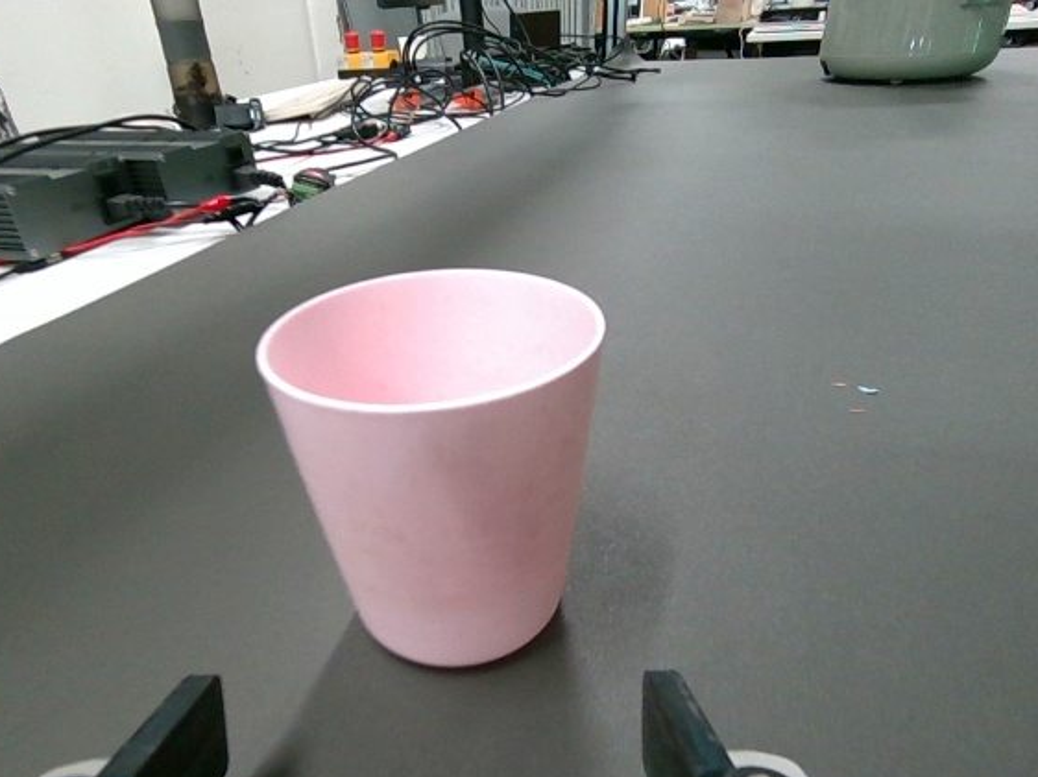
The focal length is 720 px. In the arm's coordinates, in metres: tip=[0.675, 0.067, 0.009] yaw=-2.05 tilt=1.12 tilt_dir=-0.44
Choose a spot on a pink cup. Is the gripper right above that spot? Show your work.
Pink cup: pixel (416, 502)
Going straight down, the gripper lands at: (437, 721)
Gap right in the image ≈ 0.002 m
Gap up in the image ≈ 0.008 m
Image right, in the arm's axes = (cos(yaw), sin(yaw)) = (cos(-2.05), sin(-2.05)) = (-0.461, -0.887)
Image up, in the arm's axes = (-sin(yaw), cos(yaw)) = (0.887, -0.461)
Move = gap right × image right + gap up × image up = 0.002 × (-0.461, -0.887) + 0.008 × (0.887, -0.461) = (0.006, -0.005) m
Target = tip + move = (0.675, 0.067) + (0.006, -0.005) = (0.681, 0.062) m
Length of the move = √(0.006² + (-0.005)²) = 0.008 m
Lined up (within 0.02 m)? 0.008 < 0.02, so yes
